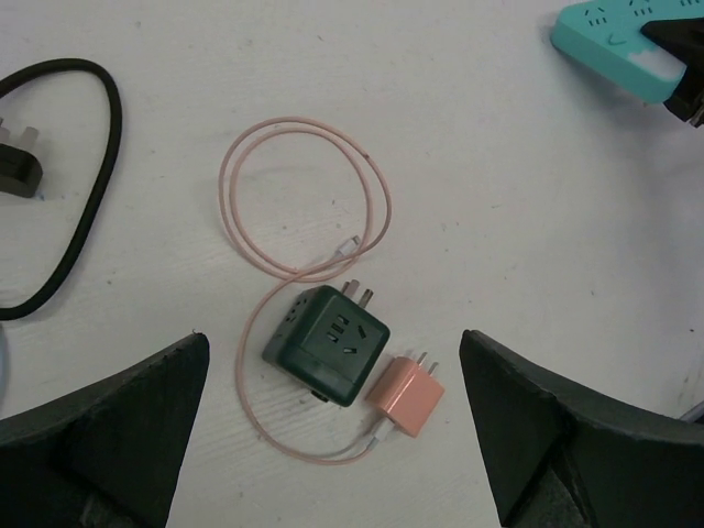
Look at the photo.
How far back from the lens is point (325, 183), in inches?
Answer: 13.0 in
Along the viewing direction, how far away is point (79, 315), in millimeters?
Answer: 255 mm
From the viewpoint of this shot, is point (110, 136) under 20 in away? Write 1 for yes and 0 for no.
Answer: 1
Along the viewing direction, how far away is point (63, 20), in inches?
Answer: 10.7 in
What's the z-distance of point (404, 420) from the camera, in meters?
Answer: 0.302 m
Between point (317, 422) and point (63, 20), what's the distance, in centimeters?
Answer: 31.4 cm
